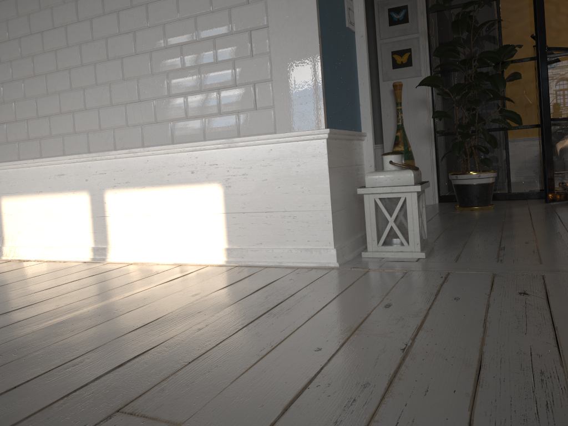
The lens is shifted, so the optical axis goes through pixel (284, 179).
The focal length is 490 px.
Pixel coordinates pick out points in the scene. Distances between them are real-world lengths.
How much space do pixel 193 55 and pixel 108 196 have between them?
92 centimetres

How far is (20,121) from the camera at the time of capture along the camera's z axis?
2917 mm

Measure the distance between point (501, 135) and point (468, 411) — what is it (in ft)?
13.0

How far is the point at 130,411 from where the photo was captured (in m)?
0.95

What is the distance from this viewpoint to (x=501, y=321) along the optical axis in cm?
130

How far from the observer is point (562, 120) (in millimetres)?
3888

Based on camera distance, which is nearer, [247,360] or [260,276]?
[247,360]

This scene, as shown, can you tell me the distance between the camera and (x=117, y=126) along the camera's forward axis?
2.59 m

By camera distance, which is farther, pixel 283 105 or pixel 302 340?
pixel 283 105

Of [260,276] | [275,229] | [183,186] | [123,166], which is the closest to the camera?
[260,276]

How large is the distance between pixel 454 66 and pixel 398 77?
75cm

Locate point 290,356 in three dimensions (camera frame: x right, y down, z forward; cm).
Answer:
(2, 42, 116)

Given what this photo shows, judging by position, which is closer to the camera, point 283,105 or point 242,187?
point 283,105

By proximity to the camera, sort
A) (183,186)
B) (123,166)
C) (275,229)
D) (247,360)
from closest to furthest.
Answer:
(247,360) → (275,229) → (183,186) → (123,166)

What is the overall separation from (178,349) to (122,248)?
1503mm

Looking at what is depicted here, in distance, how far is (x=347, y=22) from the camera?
247cm

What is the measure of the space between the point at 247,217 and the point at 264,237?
13 cm

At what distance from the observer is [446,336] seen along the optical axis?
1.22m

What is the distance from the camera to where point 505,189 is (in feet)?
14.4

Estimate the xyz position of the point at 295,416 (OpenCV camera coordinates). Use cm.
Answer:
(2, 43, 88)

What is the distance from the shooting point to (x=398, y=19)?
454 cm

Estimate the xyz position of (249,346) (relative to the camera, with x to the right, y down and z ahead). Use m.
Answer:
(-0.09, 0.42, 1.24)

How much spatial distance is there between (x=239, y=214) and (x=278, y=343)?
113 cm
